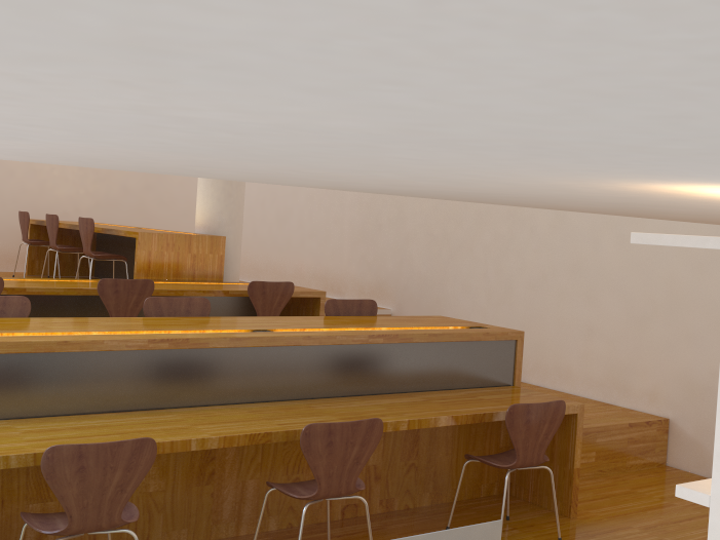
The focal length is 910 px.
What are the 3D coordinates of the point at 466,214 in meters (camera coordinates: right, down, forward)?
(0.92, -0.48, 7.81)

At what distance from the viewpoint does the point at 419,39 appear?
39 cm

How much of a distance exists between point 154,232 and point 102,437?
13.3ft

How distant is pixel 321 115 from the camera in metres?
0.69

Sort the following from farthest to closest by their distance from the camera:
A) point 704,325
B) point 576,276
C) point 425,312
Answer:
point 425,312 > point 576,276 > point 704,325

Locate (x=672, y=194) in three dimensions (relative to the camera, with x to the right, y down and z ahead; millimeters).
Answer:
(498, -121, 1444)

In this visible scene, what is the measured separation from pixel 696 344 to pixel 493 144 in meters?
5.55

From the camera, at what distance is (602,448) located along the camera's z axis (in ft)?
18.8

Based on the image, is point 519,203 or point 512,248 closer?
point 519,203

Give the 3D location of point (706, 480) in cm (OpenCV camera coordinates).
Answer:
(47, 28, 123)

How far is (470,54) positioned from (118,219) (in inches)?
427

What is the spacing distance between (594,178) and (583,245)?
18.7 feet

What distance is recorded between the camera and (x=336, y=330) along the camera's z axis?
480cm

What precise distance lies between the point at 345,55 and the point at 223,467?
3920mm

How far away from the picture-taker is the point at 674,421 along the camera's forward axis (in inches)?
239

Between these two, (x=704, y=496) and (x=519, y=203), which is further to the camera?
(x=519, y=203)

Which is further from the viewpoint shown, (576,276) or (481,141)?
(576,276)

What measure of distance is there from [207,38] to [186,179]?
11.1 metres

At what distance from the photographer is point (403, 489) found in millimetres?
4783

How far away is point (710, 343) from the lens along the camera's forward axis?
5.85m

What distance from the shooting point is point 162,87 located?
592 millimetres

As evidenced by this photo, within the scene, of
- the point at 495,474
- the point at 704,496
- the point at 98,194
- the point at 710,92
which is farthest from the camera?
the point at 98,194

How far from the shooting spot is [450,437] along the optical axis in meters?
4.95
